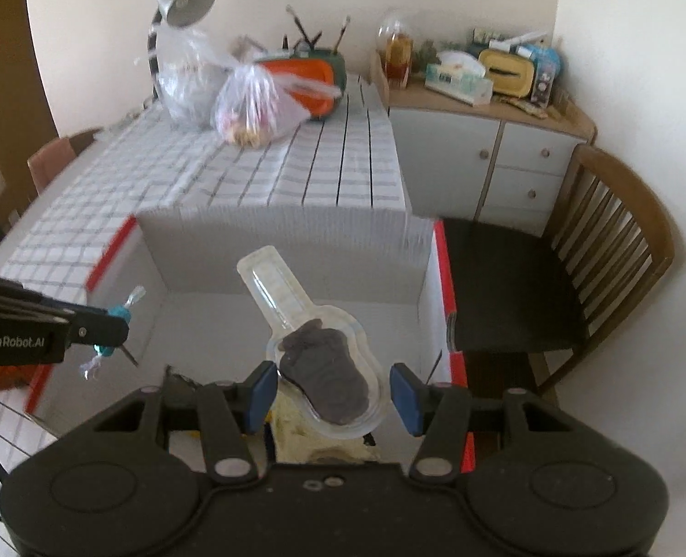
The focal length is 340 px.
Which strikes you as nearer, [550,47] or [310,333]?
[310,333]

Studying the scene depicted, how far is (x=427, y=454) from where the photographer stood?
6.0 cm

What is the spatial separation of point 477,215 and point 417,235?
29.41 inches

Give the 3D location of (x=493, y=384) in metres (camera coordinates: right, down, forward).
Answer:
(0.488, 0.336, 0.987)

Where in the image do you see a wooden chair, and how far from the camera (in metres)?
(617,262), 0.616 metres

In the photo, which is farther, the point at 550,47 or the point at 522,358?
the point at 522,358

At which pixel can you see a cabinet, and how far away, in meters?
(480, 152), 0.778 meters

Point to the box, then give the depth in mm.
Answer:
(273,234), 286 mm

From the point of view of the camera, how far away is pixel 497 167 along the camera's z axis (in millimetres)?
806

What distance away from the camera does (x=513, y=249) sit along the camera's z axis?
876 millimetres

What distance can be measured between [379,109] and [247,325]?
0.60 metres

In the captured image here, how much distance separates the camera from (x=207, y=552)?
3.4cm

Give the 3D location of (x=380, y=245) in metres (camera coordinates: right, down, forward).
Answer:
(0.031, -0.028, 0.285)

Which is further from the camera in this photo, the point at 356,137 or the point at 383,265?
the point at 356,137

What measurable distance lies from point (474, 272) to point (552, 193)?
367 millimetres

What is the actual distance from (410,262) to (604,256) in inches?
27.79

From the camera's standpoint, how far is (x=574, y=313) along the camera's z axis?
0.72 meters

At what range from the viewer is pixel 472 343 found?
0.68 m

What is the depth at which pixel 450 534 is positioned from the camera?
0.127 feet

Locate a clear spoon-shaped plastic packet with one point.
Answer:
[296, 308]

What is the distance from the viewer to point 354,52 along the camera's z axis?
0.87 m
